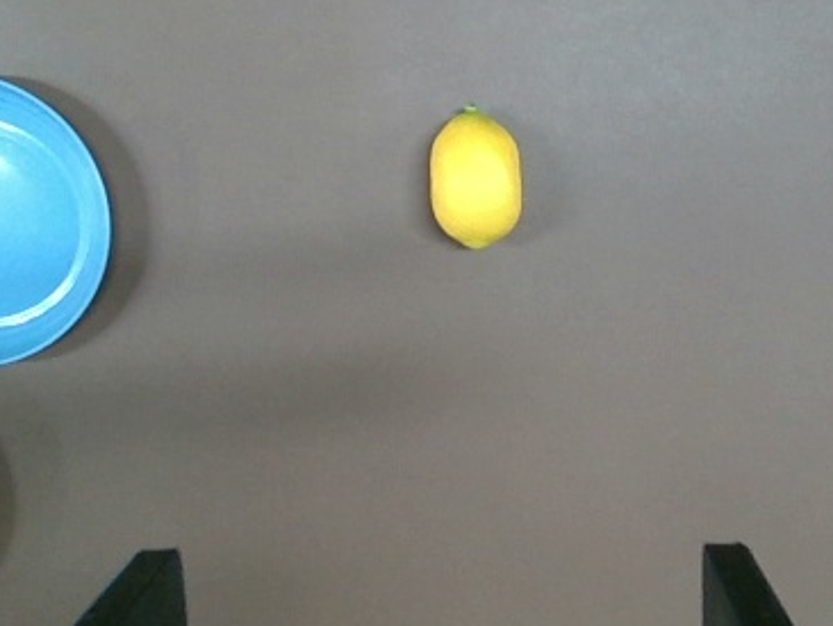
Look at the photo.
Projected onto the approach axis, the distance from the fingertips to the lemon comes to 40 cm.
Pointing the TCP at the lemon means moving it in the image up.
